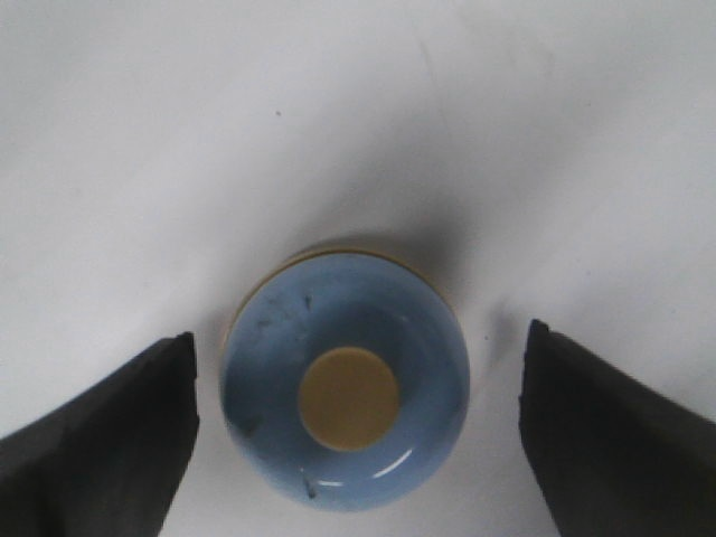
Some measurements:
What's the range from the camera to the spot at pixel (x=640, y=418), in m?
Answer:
It's 0.08 m away.
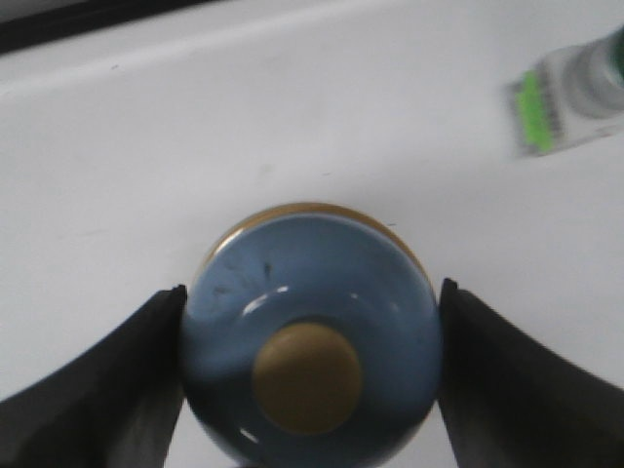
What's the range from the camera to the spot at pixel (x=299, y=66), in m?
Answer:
It's 0.23 m away.
